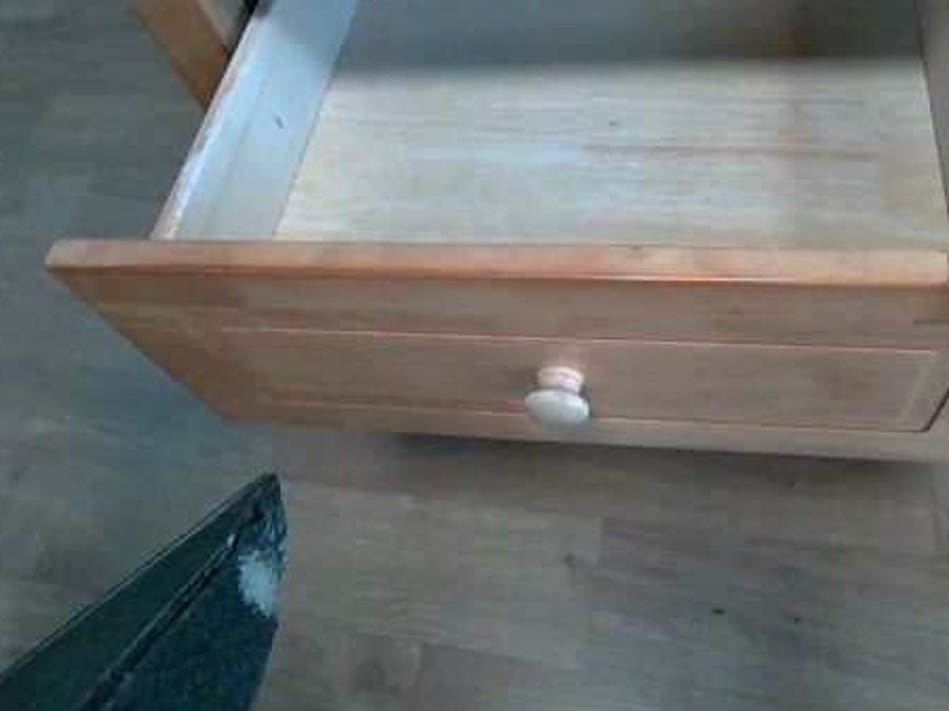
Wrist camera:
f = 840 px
> Spatially speaking, is the drawer at (718, 182) on the right-hand side of the gripper? (yes/no)
Yes
> In this wrist-camera shot, is the drawer at (718, 182) to the right or the left of the round knob?
right
> Assuming the round knob stays put, should the drawer at (718, 182) be carried down or up in the picture to reach it?
down
